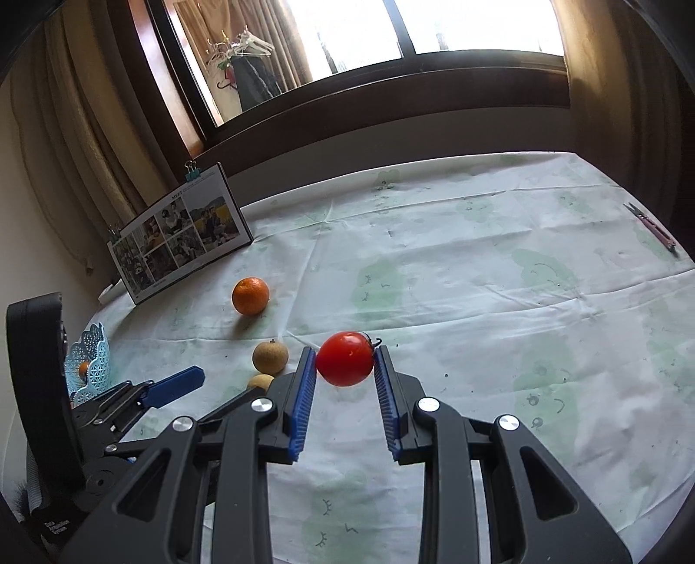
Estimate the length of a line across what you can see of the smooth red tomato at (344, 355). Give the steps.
Actual size ≈ 2.5 cm
Edges: (344, 332), (344, 386)
Apparent size = 386 - 332 = 54 px
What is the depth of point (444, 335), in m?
0.177
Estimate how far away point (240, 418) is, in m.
0.068
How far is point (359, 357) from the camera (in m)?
0.113
